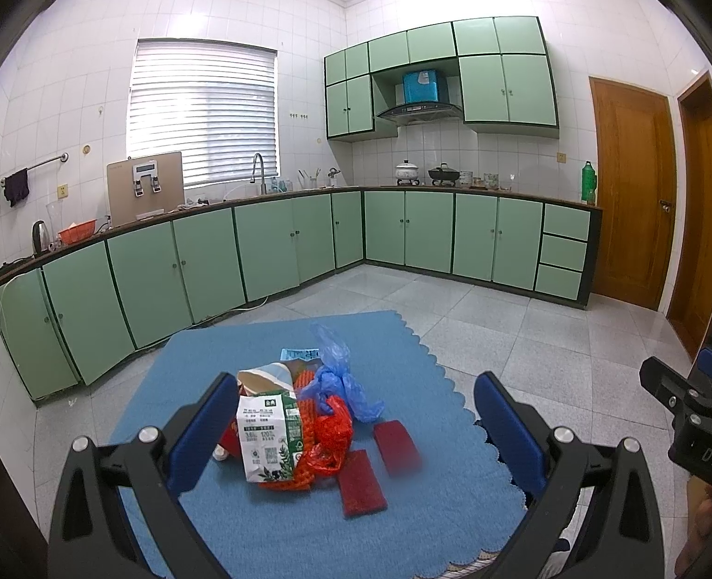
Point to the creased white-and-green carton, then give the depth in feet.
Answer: 267,438, 0.9 feet
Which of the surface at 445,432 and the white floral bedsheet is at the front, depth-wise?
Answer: no white floral bedsheet visible
